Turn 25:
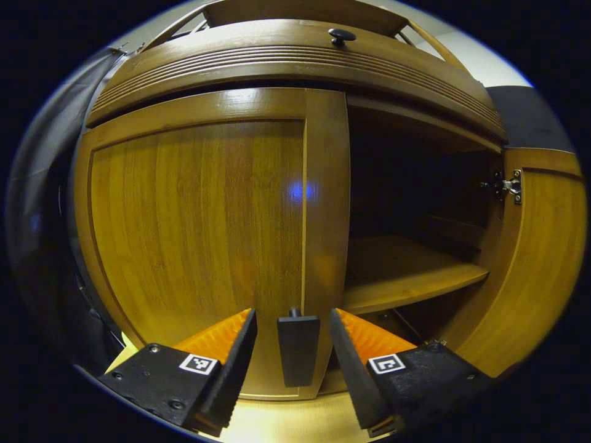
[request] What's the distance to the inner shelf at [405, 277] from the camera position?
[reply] 21.8cm
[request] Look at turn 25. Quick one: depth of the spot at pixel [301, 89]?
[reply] 11.0cm
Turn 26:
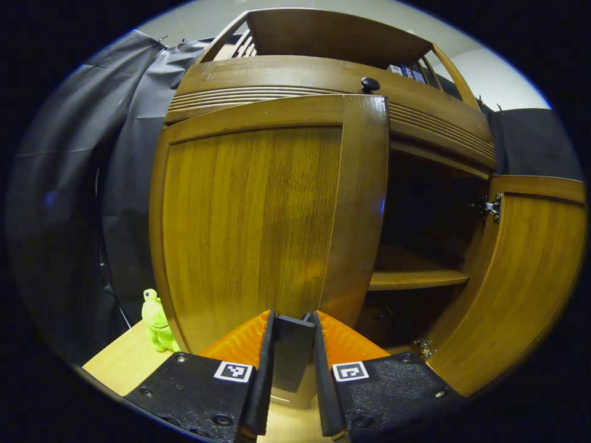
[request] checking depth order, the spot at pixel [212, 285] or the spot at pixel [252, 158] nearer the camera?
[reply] the spot at pixel [252, 158]
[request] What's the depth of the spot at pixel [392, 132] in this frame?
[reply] 19.5cm
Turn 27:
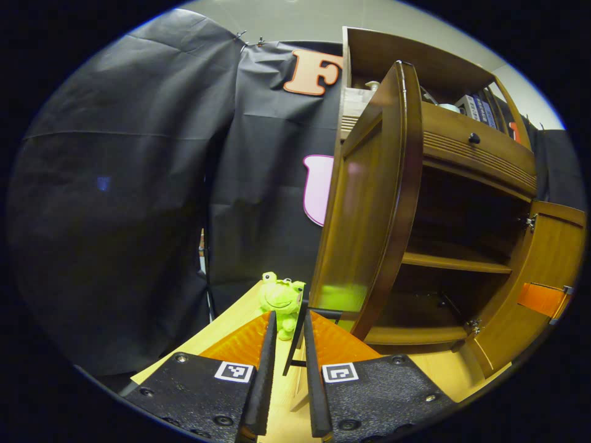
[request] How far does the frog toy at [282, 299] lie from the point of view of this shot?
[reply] 49.1cm
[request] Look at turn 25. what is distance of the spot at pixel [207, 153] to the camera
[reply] 11.8cm
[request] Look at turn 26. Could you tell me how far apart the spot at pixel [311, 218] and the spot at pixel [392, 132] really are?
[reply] 16.7cm
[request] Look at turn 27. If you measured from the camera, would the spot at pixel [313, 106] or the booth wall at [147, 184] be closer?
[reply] the booth wall at [147, 184]
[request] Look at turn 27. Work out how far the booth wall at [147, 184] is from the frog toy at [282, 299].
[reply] 47.0cm
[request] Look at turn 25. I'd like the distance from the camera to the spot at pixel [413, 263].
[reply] 26.1cm
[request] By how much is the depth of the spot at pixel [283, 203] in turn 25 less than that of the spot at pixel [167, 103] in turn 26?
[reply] 31.3cm
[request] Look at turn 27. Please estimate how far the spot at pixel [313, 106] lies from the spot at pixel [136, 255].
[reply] 78.5cm
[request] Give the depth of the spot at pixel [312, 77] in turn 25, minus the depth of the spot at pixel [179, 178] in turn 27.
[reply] -31.7cm
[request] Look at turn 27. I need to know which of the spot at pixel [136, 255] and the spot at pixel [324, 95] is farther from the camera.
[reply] the spot at pixel [324, 95]
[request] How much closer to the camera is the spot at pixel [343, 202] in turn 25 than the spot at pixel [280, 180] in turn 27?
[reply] 54.8cm
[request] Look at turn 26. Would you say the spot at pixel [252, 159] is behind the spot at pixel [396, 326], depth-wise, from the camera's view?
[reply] no
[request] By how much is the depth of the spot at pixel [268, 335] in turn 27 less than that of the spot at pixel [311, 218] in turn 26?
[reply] 4.7cm
